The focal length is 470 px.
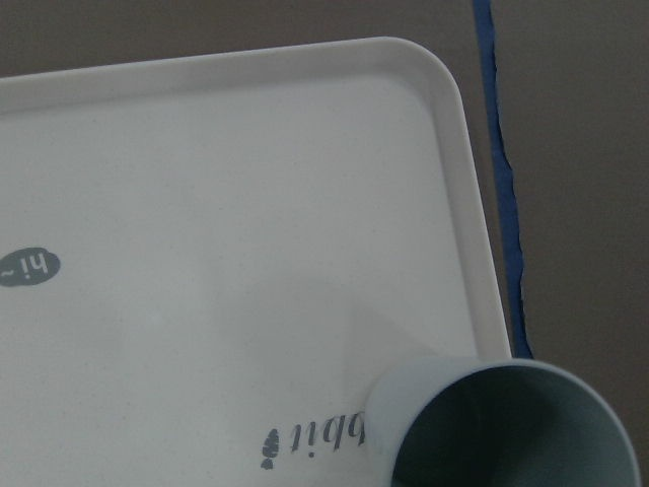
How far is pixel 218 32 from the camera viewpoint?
22.5cm

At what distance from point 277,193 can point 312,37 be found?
0.080 m

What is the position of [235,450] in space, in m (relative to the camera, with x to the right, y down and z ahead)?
(-0.039, 0.090, 0.207)

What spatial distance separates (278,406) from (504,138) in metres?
0.169

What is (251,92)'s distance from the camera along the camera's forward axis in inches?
8.77

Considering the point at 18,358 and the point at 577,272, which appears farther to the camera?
the point at 577,272

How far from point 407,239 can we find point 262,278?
0.071m

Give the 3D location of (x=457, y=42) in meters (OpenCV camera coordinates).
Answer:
(0.067, -0.103, 0.238)

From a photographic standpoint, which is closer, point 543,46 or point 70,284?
point 70,284

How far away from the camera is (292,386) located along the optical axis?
0.213m

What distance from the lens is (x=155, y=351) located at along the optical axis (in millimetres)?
207

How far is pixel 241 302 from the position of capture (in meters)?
0.213

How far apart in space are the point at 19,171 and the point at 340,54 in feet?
0.505

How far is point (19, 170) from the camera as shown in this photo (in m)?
0.207

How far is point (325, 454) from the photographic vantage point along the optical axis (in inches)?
8.34

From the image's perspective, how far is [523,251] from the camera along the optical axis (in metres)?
0.232

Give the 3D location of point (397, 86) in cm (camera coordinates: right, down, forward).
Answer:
(3.5, -7.8, 23.1)

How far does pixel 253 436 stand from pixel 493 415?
110mm

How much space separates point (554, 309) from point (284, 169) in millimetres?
148

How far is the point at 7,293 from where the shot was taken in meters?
0.202
